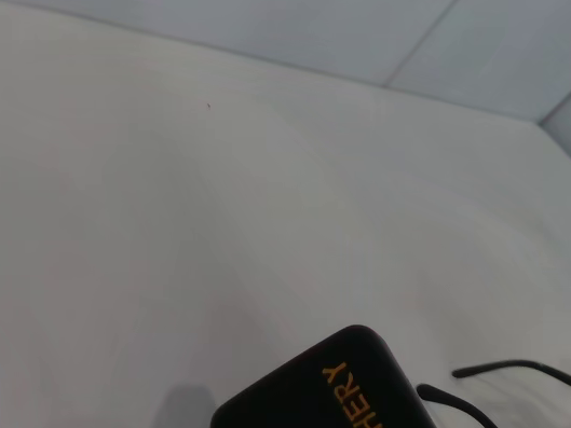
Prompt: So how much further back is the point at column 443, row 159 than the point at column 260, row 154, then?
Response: Roughly 0.187 m farther from the camera.

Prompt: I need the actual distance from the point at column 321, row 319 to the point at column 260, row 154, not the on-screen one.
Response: I'd say 0.132 m.

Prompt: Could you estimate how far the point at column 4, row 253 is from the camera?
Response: Depth: 0.257 m.

